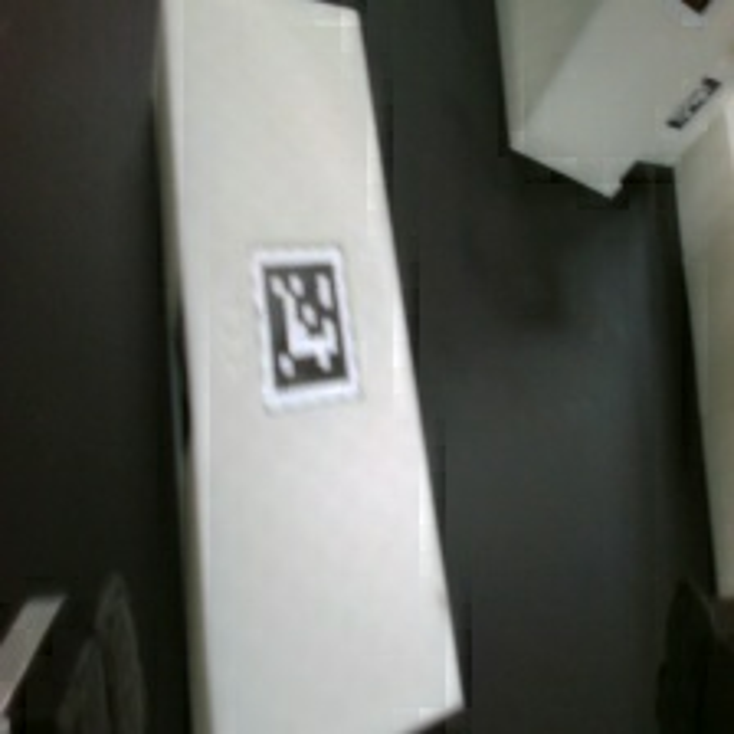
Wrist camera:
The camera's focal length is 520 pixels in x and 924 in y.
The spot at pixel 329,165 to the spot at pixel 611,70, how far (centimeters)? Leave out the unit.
12.8

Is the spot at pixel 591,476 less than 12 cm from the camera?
no

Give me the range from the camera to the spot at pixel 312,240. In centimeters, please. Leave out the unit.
13.7

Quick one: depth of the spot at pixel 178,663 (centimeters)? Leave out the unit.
12.9

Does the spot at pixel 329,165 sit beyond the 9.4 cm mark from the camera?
yes

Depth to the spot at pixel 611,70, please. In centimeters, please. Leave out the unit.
20.6

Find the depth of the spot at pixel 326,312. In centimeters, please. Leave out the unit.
13.3

